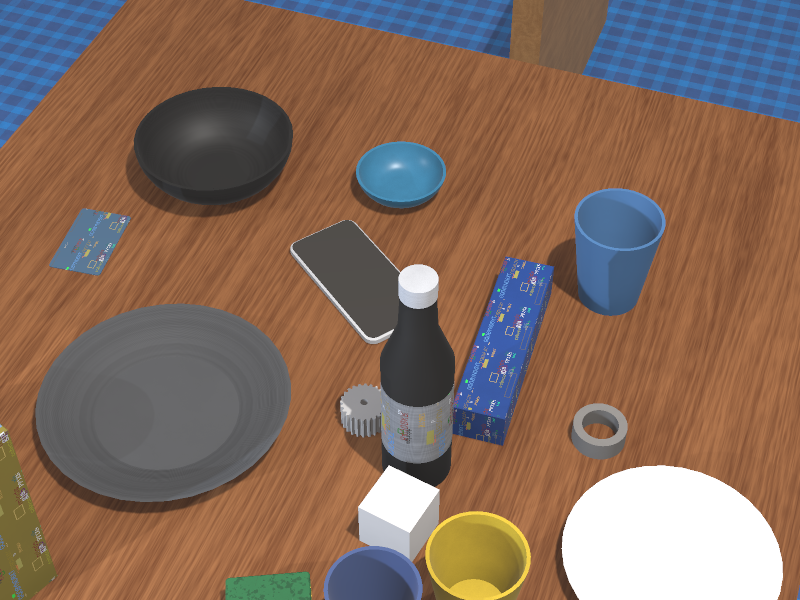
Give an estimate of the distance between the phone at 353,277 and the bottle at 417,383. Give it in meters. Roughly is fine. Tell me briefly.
A string stretched from the phone at 353,277 to the bottle at 417,383 would measure 0.3 m.
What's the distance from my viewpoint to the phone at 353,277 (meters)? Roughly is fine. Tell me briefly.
Measured from the camera, the phone at 353,277 is 1.4 m away.
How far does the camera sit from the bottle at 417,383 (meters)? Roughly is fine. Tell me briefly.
The camera sees the bottle at 417,383 at a depth of 1.1 m.
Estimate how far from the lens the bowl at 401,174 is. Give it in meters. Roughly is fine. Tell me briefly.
The distance between the lens and the bowl at 401,174 is 1.5 m.
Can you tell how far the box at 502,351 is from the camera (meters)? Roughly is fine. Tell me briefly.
The distance from the camera to the box at 502,351 is 1.2 m.
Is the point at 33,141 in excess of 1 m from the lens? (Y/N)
Y
